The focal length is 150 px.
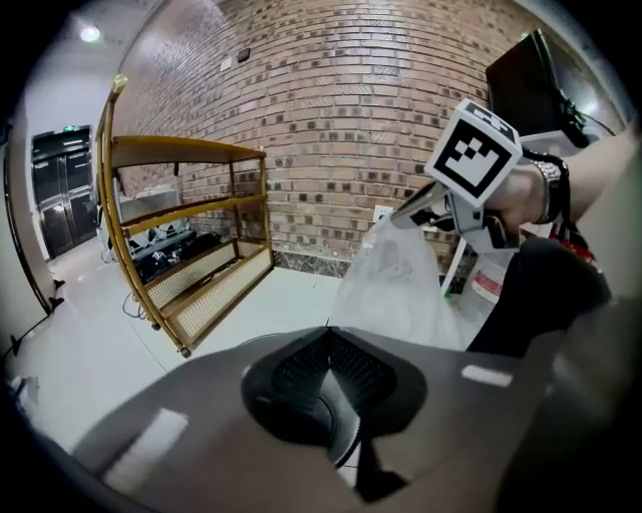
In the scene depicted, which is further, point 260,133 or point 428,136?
point 260,133

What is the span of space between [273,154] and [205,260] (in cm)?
66.9

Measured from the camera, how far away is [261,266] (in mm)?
781

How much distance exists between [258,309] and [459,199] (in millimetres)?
725

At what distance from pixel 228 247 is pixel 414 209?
98.9 cm

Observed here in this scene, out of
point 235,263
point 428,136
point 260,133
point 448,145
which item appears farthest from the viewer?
point 235,263

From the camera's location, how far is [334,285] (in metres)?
0.819

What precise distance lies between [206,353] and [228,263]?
1.923 feet

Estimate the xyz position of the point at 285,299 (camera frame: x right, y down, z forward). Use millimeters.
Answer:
(-188, 211, 696)

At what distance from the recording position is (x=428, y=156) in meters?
0.532

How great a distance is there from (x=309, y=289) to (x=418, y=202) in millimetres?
689

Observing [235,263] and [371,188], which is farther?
[235,263]

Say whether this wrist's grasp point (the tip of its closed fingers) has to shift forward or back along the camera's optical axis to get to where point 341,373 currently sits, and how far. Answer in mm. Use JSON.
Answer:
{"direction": "back", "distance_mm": 19}

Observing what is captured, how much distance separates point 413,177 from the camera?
0.589 m

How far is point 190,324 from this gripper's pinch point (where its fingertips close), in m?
0.560

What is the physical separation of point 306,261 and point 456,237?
833 mm

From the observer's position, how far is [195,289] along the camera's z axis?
63.7 centimetres

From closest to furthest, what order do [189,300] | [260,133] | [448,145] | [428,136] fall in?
1. [448,145]
2. [189,300]
3. [428,136]
4. [260,133]

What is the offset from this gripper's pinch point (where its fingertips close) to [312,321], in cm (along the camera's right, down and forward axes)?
(-5.9, 21.9, 48.2)

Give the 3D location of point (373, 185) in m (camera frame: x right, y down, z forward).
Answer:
(0.225, -0.321, 0.649)

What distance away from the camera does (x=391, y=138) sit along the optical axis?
0.542 metres

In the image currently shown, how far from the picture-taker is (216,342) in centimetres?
44.3

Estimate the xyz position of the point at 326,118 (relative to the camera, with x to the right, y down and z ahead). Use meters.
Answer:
(0.007, -0.633, 0.563)

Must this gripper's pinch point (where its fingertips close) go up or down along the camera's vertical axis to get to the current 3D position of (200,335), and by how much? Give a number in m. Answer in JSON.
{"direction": "down", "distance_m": 0.237}

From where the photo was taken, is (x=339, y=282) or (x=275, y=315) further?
(x=339, y=282)

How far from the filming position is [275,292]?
734 millimetres

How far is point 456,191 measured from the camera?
10.6cm
